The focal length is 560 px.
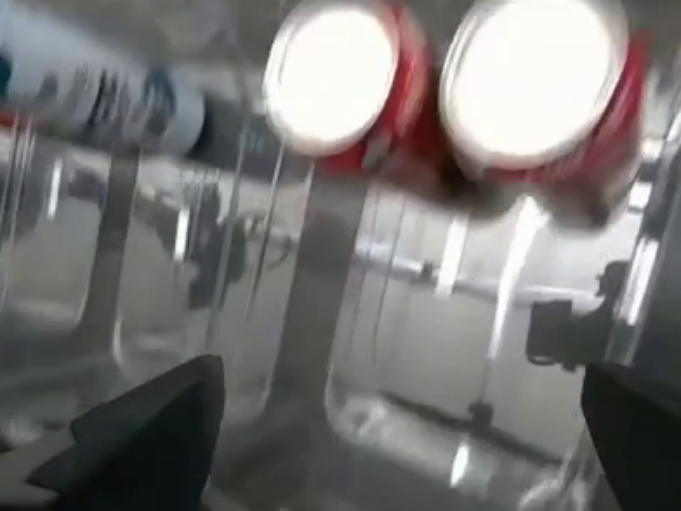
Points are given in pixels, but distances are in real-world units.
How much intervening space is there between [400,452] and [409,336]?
6.8 centimetres

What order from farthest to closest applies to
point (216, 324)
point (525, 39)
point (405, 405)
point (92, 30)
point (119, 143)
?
point (92, 30) → point (216, 324) → point (119, 143) → point (405, 405) → point (525, 39)

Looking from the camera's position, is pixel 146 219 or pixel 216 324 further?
pixel 146 219

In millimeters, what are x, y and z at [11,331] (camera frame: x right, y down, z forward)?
(-285, 66, 488)

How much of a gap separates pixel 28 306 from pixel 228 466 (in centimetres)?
23.7

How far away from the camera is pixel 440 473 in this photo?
0.31 m

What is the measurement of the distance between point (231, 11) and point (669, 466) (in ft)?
1.29

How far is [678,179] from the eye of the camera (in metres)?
0.27

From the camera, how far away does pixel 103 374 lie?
0.43m

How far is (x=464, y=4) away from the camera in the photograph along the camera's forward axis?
320 mm

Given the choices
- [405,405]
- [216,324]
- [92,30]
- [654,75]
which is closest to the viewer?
[654,75]

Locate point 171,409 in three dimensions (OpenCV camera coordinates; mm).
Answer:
(-24, 22, 81)

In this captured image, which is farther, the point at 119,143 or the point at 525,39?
the point at 119,143

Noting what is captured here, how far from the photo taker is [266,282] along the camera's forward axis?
370mm

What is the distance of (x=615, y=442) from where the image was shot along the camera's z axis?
0.09 metres

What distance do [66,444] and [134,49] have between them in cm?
42.9

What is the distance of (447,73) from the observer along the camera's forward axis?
179mm

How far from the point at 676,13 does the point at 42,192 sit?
0.47 metres

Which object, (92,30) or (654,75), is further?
(92,30)

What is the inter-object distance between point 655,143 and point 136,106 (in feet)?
0.93

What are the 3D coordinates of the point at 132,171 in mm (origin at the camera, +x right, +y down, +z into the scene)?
(-157, -63, 432)

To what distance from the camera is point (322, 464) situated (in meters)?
0.34

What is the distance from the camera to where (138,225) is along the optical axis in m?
0.43
